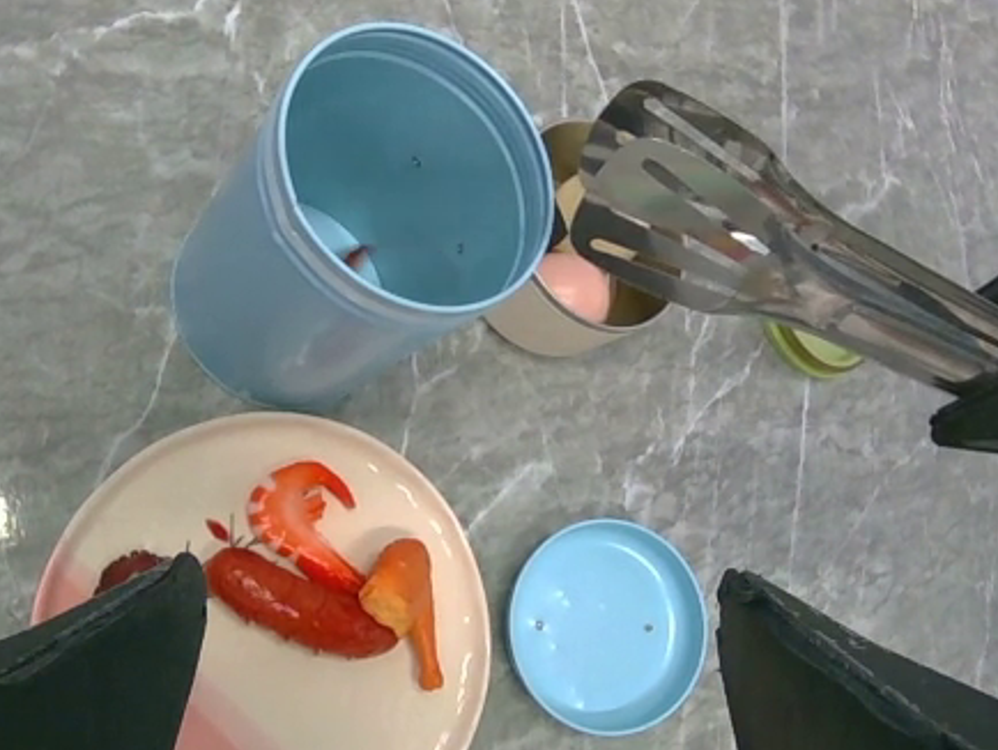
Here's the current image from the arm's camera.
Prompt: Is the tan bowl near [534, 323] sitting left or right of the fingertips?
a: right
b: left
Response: a: right

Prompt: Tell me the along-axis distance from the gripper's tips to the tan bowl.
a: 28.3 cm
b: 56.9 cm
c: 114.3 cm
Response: a: 28.3 cm

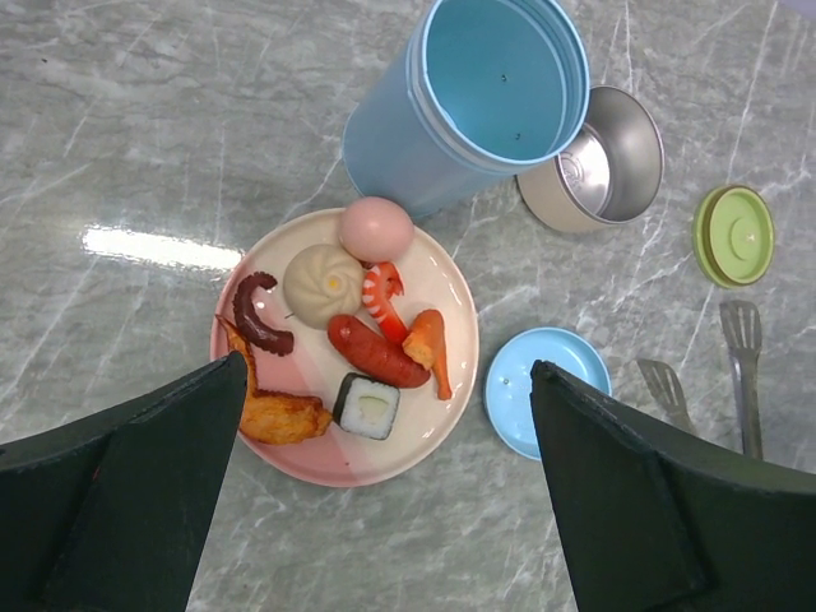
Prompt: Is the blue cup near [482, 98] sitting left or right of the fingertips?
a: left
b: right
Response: b: right

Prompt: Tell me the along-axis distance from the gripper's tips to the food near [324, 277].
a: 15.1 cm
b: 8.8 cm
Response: a: 15.1 cm

